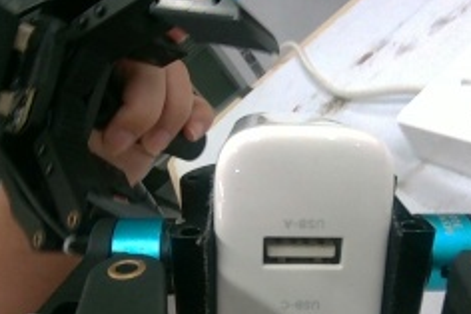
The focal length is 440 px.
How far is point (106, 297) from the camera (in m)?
0.066
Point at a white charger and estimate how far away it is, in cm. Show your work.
Position in the image: (304, 173)
Edge pixels: (218, 258), (384, 258)
Apparent size = 384 − 218 = 166 px
Real size ≈ 3.2 cm
Distance = focal length × real size ÷ apparent size = 440 × 3.2 ÷ 166 = 8.5 cm
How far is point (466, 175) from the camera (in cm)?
23.8
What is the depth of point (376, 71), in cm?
38.3
